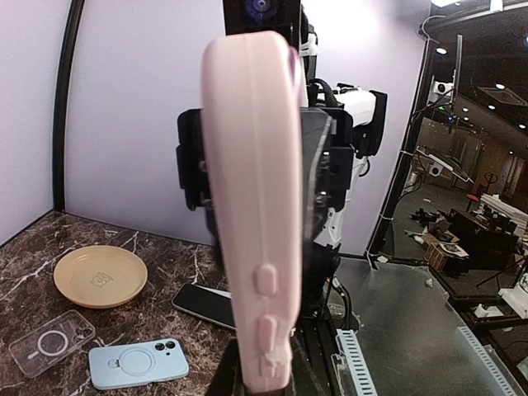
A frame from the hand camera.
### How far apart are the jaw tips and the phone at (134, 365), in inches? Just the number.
14.5

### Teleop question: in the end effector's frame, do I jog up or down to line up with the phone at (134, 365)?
down

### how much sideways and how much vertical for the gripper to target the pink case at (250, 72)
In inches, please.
0.1 left, 3.5 up

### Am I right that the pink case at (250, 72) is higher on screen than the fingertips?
yes

